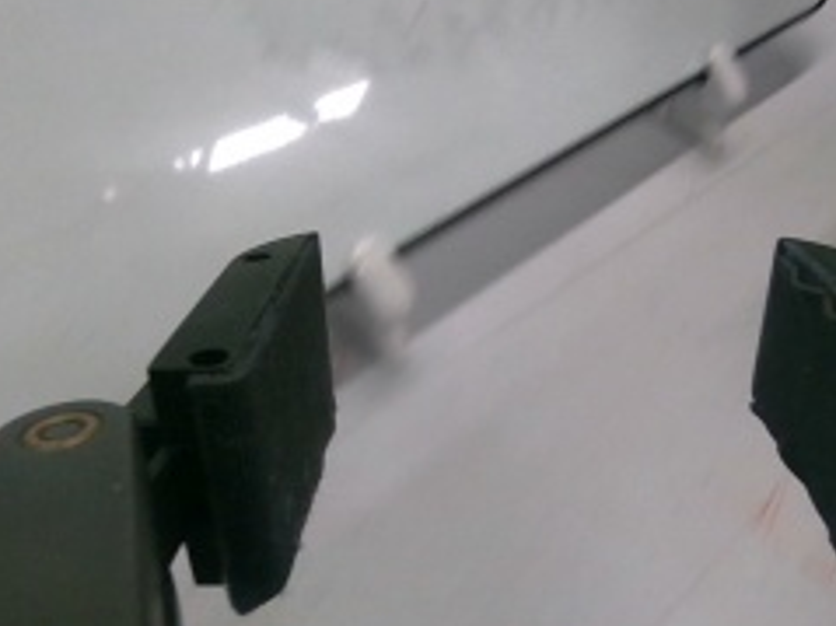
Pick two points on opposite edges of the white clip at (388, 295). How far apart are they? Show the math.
Real size ≈ 1.6 cm
Edges: (355, 295), (414, 295)
Apparent size = 414 - 355 = 59 px
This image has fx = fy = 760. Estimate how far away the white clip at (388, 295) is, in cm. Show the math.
Depth = focal length · real size / apparent size = 760 · 1.6 / 59 = 20.6 cm
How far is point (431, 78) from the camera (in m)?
0.220
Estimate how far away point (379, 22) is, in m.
0.211
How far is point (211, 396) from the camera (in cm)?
7.7
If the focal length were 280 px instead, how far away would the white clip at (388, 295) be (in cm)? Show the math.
Depth = focal length · real size / apparent size = 280 · 1.6 / 59 = 7.6 cm
